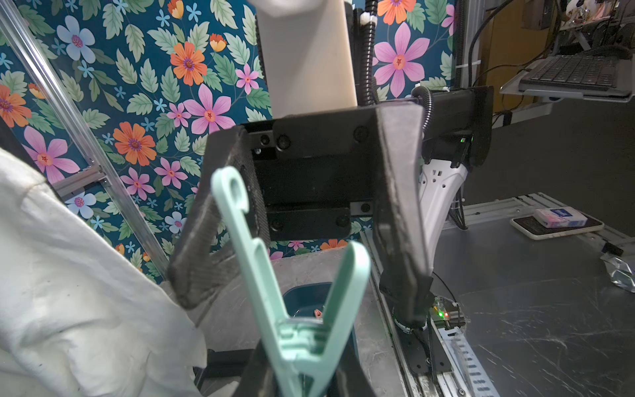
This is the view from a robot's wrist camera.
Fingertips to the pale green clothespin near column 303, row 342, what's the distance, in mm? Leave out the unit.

35

